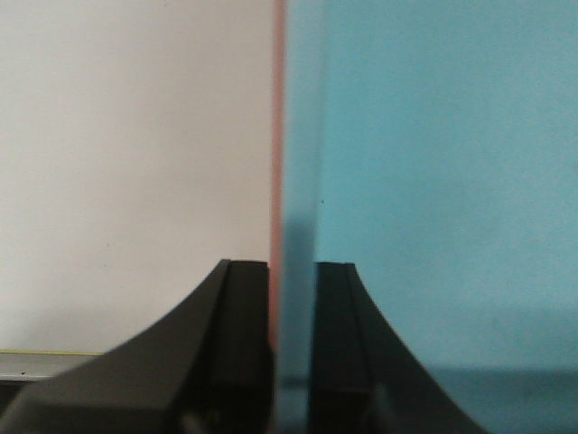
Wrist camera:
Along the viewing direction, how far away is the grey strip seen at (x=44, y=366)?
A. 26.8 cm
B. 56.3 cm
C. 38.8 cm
A
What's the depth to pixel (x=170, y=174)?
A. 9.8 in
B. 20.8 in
A
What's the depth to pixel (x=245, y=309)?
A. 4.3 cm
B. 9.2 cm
B
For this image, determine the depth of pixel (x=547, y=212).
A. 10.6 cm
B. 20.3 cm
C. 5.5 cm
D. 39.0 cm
B
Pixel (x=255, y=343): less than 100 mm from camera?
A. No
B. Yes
B
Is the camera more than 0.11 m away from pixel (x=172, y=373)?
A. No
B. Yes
A
